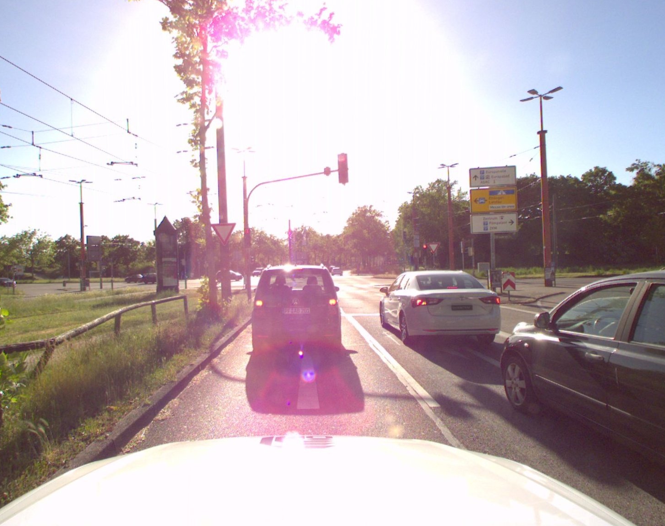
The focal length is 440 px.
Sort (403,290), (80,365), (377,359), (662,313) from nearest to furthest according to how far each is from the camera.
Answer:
(662,313), (80,365), (377,359), (403,290)

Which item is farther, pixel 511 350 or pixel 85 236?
pixel 85 236

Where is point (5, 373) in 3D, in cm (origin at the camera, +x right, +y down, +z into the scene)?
(-292, 97, 368)

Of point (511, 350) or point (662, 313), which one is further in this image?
point (511, 350)

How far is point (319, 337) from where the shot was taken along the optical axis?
808 cm

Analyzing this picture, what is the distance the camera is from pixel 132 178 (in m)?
21.4

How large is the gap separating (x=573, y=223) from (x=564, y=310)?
216 ft

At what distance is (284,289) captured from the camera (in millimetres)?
9758

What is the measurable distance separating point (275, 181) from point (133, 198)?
827 centimetres

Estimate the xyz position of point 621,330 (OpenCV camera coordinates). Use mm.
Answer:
(2139, 500, 3570)

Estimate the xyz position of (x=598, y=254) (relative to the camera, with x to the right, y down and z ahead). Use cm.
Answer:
(3674, -112, 6650)

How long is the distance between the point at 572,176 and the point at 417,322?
74685mm

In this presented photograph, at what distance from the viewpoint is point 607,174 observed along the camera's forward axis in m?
70.6

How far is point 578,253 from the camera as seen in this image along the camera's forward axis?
223 feet

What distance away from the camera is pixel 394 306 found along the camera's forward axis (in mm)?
10027

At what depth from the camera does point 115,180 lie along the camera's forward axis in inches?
858

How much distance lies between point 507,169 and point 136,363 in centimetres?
2142

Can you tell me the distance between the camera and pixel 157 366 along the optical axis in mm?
5912

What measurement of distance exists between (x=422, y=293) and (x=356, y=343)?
1.73 metres

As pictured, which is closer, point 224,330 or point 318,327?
point 318,327

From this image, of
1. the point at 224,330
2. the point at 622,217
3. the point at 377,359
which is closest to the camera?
the point at 377,359

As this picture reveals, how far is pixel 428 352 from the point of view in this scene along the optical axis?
816cm

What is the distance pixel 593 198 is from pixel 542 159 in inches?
1472
